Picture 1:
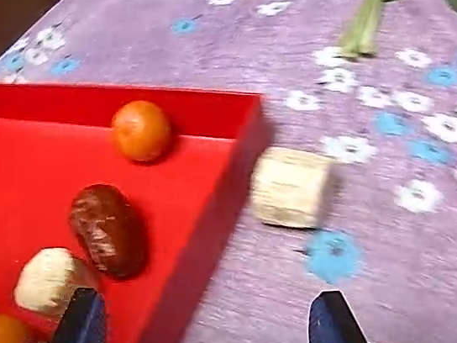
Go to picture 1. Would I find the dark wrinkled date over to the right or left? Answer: left
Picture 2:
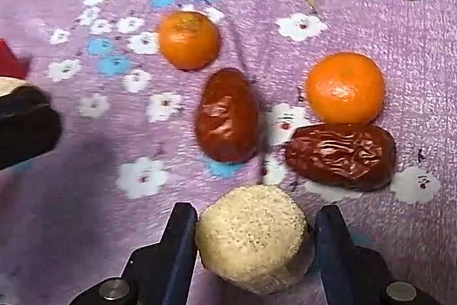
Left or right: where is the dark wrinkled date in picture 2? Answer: right
